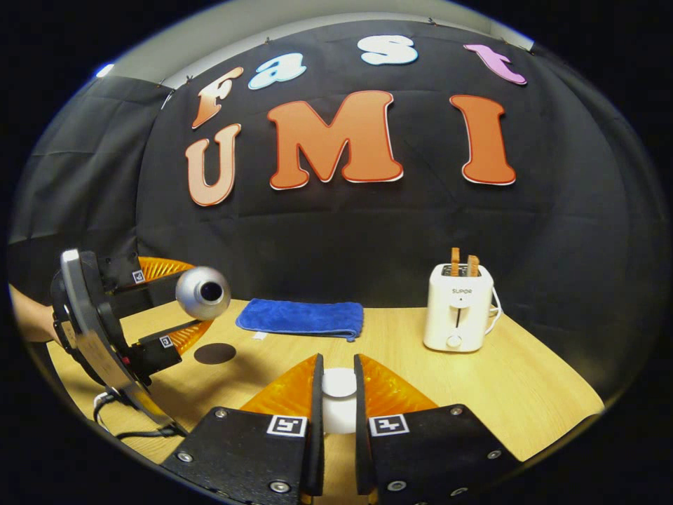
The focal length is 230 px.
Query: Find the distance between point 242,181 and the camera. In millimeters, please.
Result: 660
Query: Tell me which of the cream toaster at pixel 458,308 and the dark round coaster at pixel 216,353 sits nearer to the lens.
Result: cream toaster
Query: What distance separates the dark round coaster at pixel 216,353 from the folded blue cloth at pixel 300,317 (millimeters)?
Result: 253
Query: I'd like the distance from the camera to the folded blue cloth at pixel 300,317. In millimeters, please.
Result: 577
